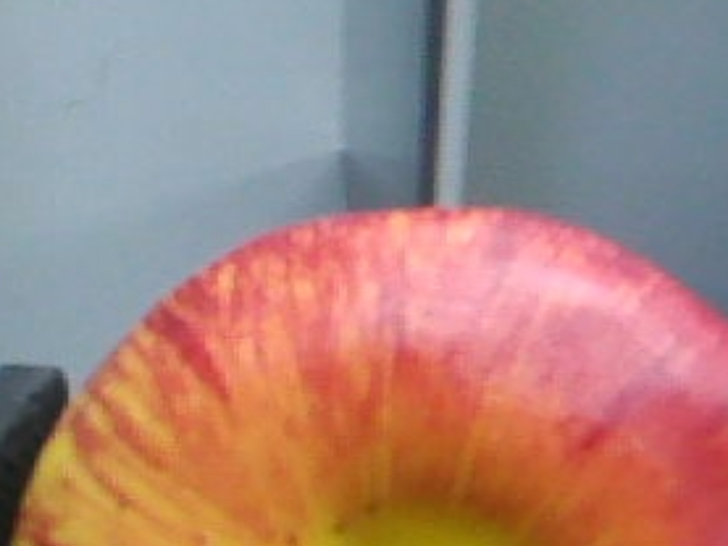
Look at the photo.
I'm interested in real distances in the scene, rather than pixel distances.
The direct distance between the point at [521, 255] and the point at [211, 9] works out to 88.5 in.
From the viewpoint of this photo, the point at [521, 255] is 3.9 in away.
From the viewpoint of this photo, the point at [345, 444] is 3.8 in away.
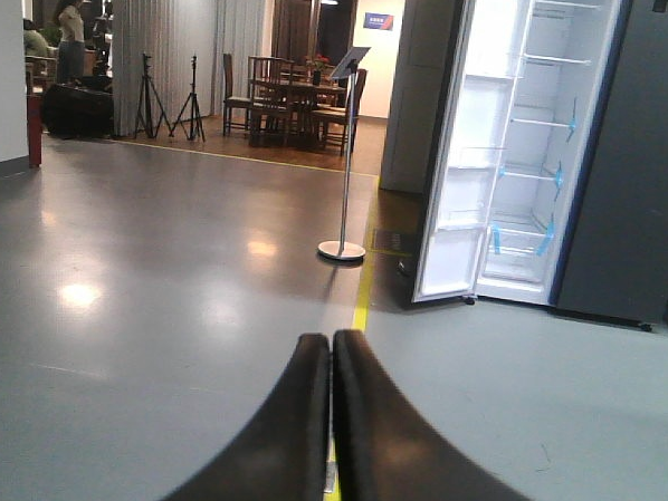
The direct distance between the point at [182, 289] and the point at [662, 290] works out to 83.9 in.
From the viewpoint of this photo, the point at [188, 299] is 92.2 in away.
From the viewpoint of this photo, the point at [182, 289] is 95.4 in away.
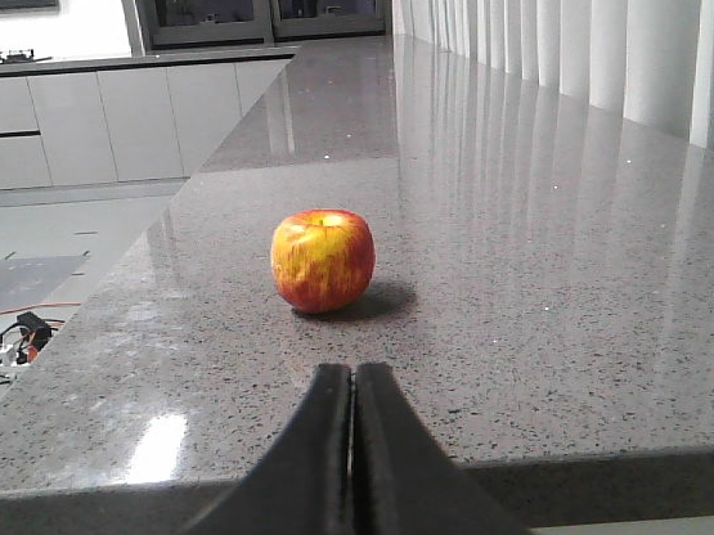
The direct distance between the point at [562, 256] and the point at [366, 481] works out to 17.8 in.
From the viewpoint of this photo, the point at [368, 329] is 16.3 in away.
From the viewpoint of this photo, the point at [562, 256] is 20.0 in away.
